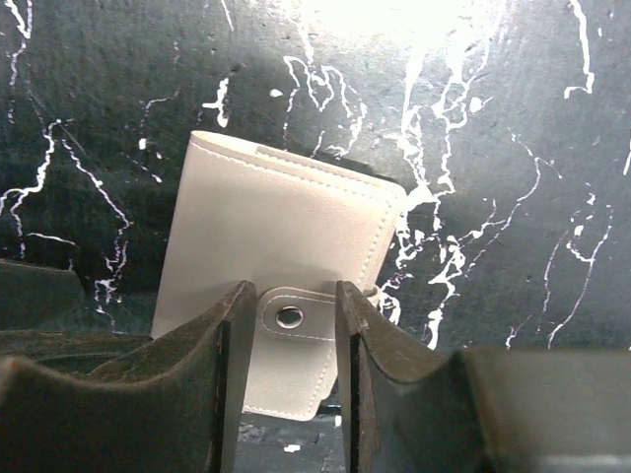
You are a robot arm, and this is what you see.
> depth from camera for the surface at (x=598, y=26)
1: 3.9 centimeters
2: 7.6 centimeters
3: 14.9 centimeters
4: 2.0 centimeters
3
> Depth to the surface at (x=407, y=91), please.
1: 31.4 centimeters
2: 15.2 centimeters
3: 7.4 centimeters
2
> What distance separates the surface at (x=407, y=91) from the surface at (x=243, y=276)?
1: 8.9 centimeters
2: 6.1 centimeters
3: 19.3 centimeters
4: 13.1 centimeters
1
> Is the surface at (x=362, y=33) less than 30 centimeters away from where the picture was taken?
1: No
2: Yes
2
